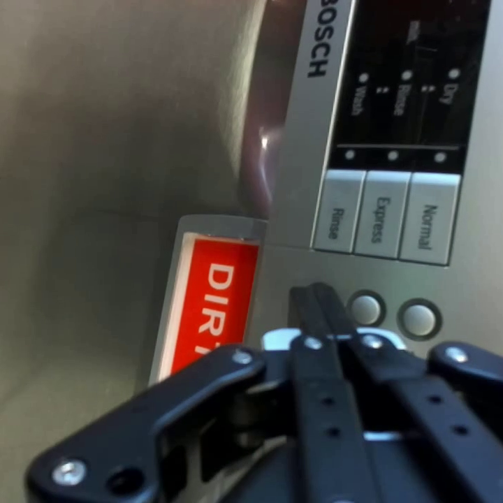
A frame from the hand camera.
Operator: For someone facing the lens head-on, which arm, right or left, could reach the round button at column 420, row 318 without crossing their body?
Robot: Left
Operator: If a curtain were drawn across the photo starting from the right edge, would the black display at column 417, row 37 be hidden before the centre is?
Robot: Yes
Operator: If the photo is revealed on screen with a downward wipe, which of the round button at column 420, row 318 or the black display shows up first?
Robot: The black display
